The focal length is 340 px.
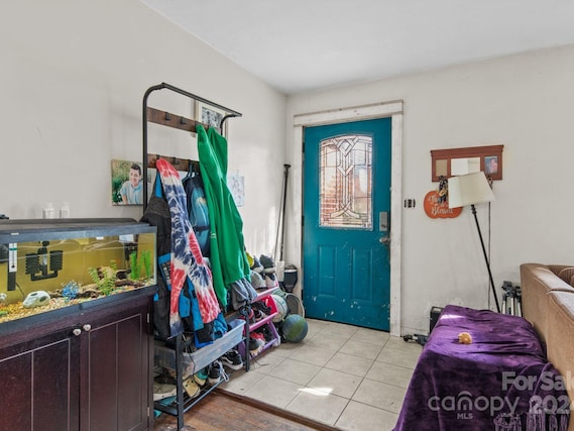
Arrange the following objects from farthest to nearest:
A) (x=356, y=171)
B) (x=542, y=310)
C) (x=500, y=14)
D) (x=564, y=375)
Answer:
(x=356, y=171), (x=500, y=14), (x=542, y=310), (x=564, y=375)

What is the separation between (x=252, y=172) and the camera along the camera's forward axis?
11.4ft

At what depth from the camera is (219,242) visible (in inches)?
91.5

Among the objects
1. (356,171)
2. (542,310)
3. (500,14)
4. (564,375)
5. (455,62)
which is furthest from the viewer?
(356,171)

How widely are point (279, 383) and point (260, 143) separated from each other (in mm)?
2304

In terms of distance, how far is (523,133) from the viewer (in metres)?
2.97

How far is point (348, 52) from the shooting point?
2.97 metres

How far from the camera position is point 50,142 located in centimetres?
177

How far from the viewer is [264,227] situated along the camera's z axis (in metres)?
3.70

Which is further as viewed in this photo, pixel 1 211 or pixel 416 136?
pixel 416 136

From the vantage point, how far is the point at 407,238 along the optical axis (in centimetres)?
346

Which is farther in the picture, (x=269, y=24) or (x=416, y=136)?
(x=416, y=136)

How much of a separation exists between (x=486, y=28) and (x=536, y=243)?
1.82 m

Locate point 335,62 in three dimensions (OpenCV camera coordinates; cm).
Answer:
(45, -144, 315)

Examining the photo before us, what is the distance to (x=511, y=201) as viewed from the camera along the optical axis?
3.02m

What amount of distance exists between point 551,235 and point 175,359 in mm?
3136

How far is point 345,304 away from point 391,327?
541 millimetres

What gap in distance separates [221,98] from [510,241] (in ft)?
9.48

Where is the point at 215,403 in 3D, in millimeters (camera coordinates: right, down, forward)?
(-480, 1256, 2247)

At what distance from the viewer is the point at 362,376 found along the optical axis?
8.56 feet

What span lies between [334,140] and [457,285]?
1.96 metres

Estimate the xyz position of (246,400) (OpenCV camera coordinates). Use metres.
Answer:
(-0.27, 1.24, 2.26)
